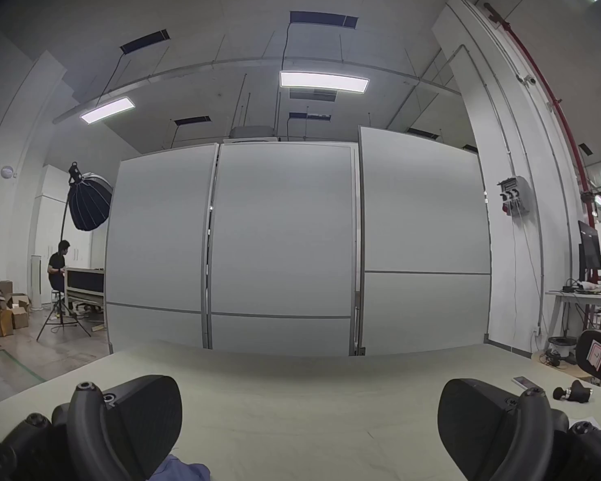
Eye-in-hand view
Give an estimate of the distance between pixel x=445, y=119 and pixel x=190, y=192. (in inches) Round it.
I get 287in.

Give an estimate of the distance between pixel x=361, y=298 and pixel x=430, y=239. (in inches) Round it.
I get 27in.

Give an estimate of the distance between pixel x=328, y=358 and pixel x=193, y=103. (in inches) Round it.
I get 285in.

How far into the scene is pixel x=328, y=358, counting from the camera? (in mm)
I'd say 1010mm.

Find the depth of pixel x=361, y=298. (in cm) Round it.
146cm.

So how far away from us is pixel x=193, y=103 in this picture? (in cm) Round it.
The camera is 559cm from pixel x=193, y=103.

